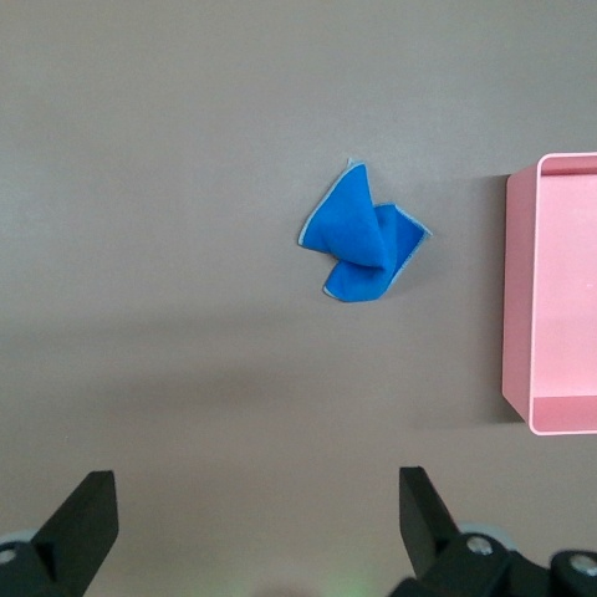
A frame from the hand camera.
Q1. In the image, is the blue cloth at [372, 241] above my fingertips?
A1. yes

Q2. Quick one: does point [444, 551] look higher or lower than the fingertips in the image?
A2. lower

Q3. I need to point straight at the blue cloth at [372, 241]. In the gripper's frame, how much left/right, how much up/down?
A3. right 10.8 centimetres; up 8.1 centimetres

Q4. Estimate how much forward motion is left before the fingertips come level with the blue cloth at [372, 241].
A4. 40.4 centimetres

